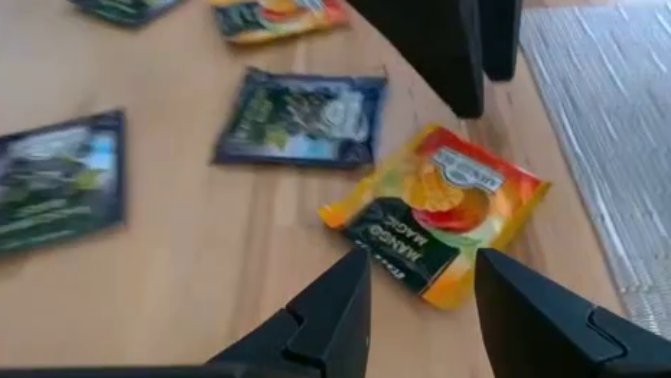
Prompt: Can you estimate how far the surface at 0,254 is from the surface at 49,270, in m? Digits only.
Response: 0.022

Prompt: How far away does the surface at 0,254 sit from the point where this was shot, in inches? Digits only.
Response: 7.7

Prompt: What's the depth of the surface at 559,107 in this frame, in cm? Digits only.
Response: 22.1

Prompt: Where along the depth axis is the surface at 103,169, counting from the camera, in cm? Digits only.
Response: 21.9

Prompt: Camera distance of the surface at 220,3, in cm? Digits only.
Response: 30.9

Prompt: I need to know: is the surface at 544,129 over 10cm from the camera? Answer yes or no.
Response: Yes

